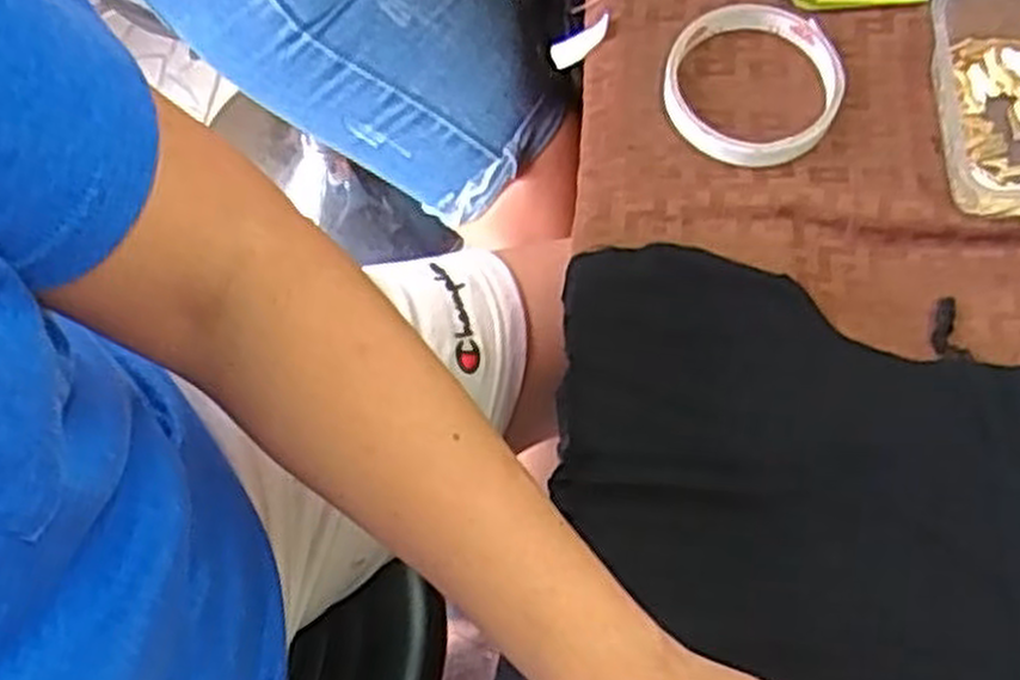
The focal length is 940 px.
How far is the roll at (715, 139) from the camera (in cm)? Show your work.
Endpoints: (661, 87), (846, 87)
Real span ~ 8.9 cm
Span in the image = 846 - 661 = 185 px
Depth = focal length * real span / span in the image = 940 * 8.9 / 185 = 45.2 cm
